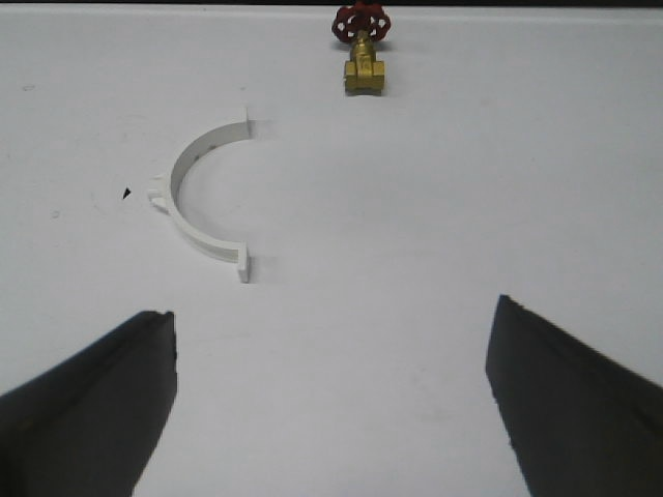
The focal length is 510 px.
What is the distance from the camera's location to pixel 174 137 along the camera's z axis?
0.42 metres

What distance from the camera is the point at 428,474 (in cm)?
29.0

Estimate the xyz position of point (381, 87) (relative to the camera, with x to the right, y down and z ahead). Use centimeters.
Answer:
(4.3, -11.9, 43.9)

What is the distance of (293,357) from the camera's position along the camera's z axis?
12.76 inches

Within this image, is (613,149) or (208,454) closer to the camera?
(208,454)

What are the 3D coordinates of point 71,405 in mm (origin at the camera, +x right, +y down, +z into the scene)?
(-37, 25, 72)

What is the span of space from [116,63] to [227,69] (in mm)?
100

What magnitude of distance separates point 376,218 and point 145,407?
0.971 ft

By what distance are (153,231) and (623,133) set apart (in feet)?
1.26

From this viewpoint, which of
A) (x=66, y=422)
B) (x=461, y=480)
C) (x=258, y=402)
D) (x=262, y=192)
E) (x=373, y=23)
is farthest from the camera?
(x=373, y=23)

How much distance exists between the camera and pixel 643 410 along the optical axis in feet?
0.23

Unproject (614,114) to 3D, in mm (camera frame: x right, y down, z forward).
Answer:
(240, -94, 435)

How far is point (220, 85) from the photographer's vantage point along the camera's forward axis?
1.475ft

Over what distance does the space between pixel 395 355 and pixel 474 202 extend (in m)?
0.14

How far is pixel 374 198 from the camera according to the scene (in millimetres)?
390

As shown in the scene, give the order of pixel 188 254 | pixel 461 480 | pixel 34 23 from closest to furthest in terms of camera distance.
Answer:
pixel 461 480, pixel 188 254, pixel 34 23

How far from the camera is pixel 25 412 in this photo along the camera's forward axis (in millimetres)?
67

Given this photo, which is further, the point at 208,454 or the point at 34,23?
the point at 34,23

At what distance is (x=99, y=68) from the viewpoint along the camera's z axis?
0.46 meters

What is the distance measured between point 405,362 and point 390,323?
2.7 cm

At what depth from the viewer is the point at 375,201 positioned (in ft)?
1.27

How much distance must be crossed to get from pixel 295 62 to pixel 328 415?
1.018 feet
